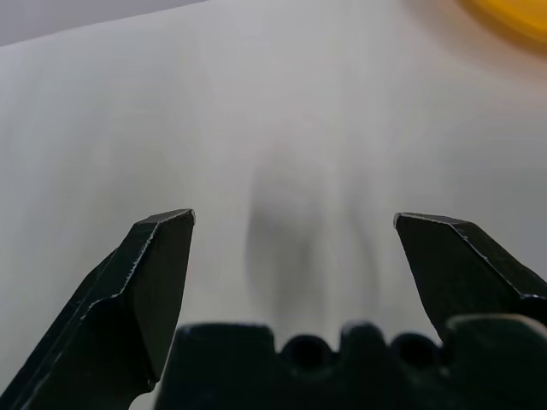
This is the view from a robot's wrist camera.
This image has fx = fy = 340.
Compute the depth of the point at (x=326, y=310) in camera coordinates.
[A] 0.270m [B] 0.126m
[B] 0.126m
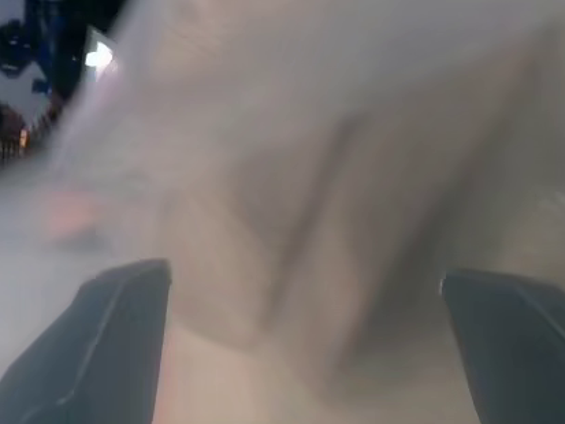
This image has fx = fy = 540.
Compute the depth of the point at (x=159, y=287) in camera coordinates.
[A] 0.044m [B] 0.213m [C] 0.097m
[C] 0.097m
